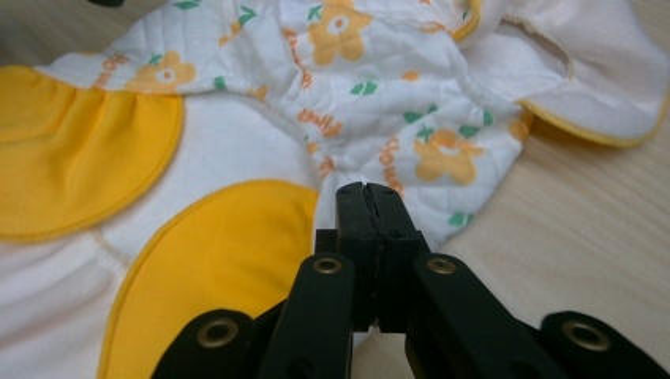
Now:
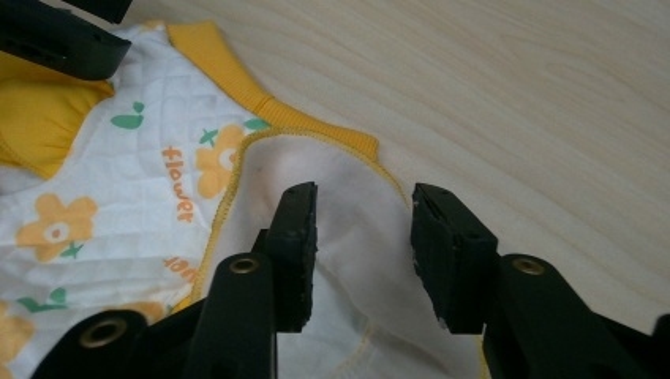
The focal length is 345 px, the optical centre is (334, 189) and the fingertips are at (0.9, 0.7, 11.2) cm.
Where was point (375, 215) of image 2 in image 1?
[547, 34]
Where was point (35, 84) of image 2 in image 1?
out of view
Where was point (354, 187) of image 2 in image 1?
[529, 9]
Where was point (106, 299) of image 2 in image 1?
[307, 101]
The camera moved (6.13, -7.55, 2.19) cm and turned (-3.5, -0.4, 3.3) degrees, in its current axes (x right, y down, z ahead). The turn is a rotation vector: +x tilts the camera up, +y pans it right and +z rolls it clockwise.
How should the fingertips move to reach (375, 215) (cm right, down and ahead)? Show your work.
Same point in image 1: (547, 34)
Lens distortion: small
Corrected for the turn = (547, 34) rotated by (3.5, 0.4, -3.3) degrees = (547, -6)
Disparity in y = -6 - 215 = -221 px
Pixels from centre = -6 - 189 = -195 px
Depth = (focal length * move down - pixels from centre * move ahead) / disparity = (345 * (-7.55) - (-195) * 2.19) / (-221) = (-2604.75 - (-427.05)) / (-221) = -2177.7 / (-221) = 9.9 cm
Right of the camera = (x - centre x) * depth / focal length = (375 - 334) * 9.9 / 345 = 1.2 cm
Down from the camera = (y - centre y) * depth / focal length = (215 - 189) * 9.9 / 345 = 0.7 cm
From the fingertips = (right, down, depth) - fingertips = (1.2, 0.7, 9.9) - (0.9, 0.7, 11.2) = (0.3, 0.0, -1.3) cm
Would closing now pinch that exact spot? yes
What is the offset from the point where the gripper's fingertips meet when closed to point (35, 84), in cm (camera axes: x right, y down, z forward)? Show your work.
Same point in image 1: out of view, so can't triangulate
Estimated depth ~ 14.5 cm
Right of the camera ~ -12.7 cm
Down from the camera ~ -4.5 cm
From the fingertips = (right, down, depth) - fingertips = (-12.7, -4.5, 14.5) - (0.9, 0.7, 11.2) = (-13.6, -5.2, 3.3) cm
Would closing now pinch that exact spot? no
